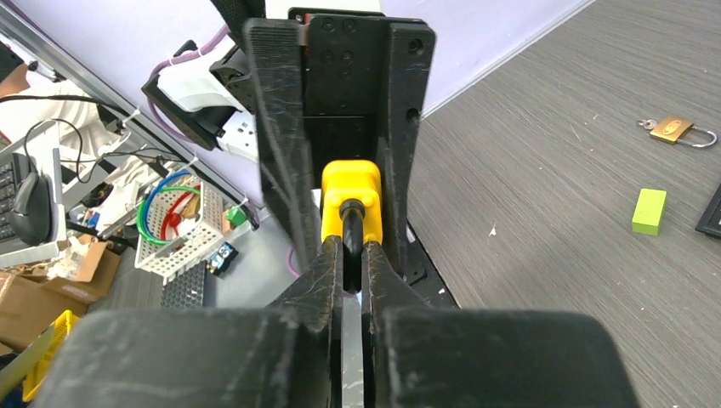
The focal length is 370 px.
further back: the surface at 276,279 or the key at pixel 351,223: the surface at 276,279
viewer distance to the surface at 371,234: 15.3 cm
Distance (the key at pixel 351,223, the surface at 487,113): 61.6 cm
